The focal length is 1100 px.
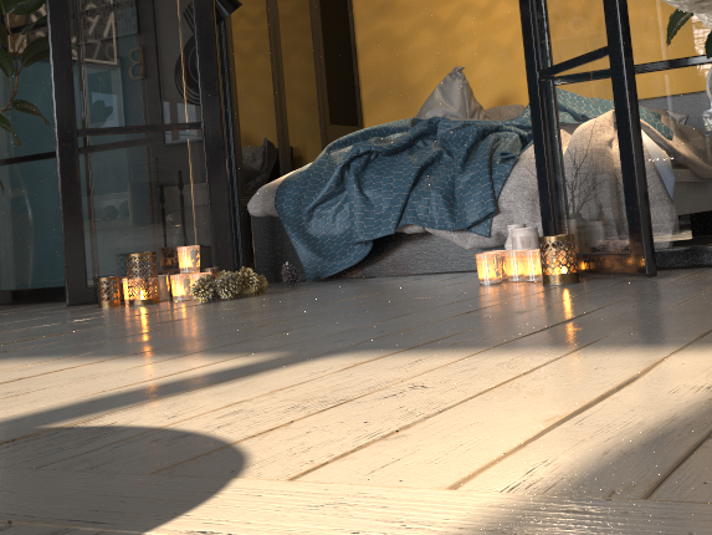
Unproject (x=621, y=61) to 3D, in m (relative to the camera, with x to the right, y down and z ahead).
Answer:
(0.75, -0.58, 3.06)

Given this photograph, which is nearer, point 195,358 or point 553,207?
point 195,358

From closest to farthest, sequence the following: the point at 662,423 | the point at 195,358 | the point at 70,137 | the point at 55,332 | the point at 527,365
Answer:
the point at 662,423 → the point at 527,365 → the point at 195,358 → the point at 55,332 → the point at 70,137

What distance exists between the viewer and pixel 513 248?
3573 millimetres

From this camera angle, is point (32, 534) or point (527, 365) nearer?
point (32, 534)

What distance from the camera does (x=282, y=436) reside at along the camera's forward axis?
123cm

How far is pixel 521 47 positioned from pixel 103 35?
3.04m

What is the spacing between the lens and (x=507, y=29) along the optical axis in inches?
254

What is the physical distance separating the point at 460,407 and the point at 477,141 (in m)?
3.13

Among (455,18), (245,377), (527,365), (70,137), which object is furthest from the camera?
(455,18)

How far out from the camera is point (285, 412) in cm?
139

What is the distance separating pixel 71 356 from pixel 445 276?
207cm

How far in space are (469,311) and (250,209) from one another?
2.38m

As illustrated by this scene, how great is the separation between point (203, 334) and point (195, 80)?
6.17 feet

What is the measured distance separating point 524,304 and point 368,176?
6.23ft

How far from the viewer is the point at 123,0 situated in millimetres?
4151

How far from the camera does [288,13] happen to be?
20.4 ft

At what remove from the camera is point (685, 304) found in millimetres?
2339

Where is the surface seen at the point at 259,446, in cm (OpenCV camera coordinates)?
(-10, 19, 119)

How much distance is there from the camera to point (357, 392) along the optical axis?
1507mm

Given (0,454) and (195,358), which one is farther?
(195,358)

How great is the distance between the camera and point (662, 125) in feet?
11.4

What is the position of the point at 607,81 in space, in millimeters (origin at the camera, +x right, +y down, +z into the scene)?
(730, -540, 3184)
